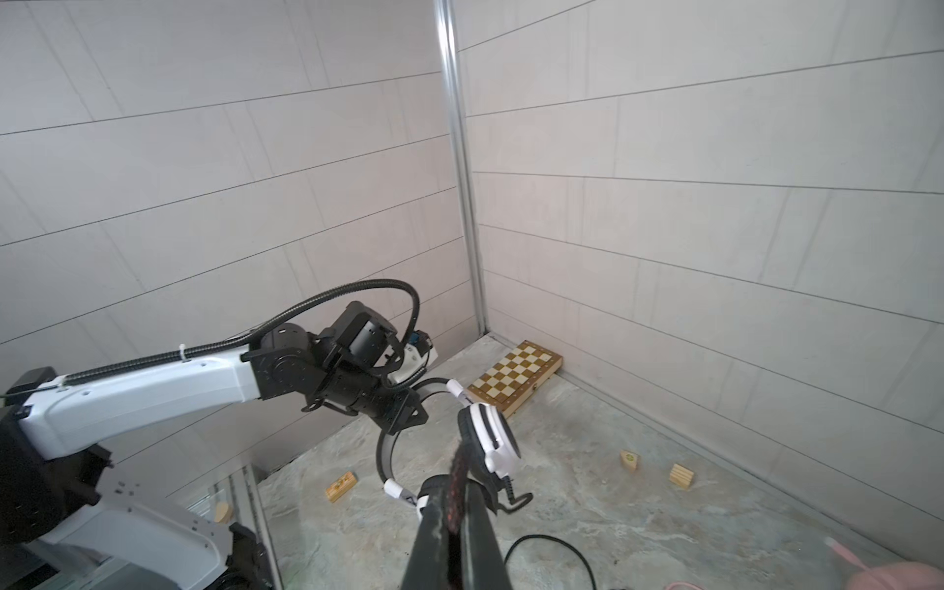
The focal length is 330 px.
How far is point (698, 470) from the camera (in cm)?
61.1
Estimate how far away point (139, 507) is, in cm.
37.3
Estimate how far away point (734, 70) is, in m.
0.42
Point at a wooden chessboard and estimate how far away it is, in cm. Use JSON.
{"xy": [509, 382], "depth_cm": 82.9}
